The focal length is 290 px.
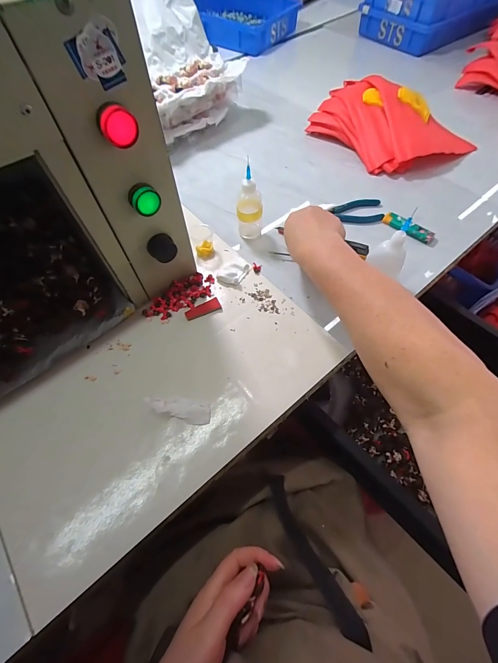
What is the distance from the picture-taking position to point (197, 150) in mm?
591

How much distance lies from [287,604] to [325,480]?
173 mm

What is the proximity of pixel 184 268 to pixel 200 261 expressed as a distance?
0.047 m

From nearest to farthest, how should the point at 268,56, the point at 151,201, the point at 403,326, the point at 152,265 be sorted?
the point at 403,326
the point at 151,201
the point at 152,265
the point at 268,56

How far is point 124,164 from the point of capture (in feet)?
0.862

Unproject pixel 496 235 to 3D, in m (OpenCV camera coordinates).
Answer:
(0.947, -0.367, 1.100)

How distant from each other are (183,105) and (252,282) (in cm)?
39.5

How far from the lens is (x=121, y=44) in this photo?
8.13 inches

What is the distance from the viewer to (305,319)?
0.387 meters

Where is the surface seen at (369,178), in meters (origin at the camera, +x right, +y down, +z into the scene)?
(0.221, -0.282, 0.529)

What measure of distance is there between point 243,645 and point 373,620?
6.05 inches

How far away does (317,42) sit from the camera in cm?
83.2

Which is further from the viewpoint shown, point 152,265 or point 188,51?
point 188,51

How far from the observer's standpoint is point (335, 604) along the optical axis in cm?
31.1

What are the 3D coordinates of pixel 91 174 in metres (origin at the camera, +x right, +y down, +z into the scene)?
(-0.138, -0.138, 0.253)

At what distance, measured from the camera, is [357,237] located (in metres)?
0.474

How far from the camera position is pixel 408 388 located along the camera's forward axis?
8.24 inches

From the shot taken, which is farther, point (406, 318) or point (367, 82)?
point (367, 82)

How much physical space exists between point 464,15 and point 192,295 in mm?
1045

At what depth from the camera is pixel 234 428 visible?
1.054 ft

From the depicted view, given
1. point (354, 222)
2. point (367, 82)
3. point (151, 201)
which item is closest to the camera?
point (151, 201)

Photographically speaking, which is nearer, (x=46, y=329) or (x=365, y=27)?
(x=46, y=329)

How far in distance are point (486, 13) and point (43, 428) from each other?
138.3cm
